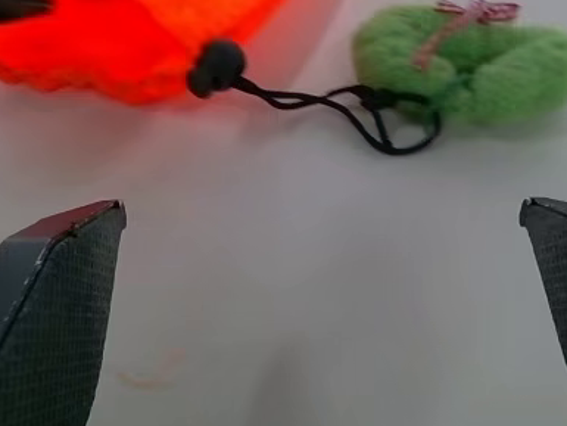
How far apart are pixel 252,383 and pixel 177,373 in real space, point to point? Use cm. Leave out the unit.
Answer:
1.7
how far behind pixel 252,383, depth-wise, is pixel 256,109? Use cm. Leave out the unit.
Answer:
7.1
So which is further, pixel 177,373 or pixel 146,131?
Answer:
pixel 146,131
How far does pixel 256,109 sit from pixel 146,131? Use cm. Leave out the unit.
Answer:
4.0
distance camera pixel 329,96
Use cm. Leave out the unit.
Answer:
20.8
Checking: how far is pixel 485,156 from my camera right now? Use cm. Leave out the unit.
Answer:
18.9
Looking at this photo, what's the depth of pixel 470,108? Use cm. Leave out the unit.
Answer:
19.7
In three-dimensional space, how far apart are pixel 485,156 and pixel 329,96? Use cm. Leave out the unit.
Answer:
5.8
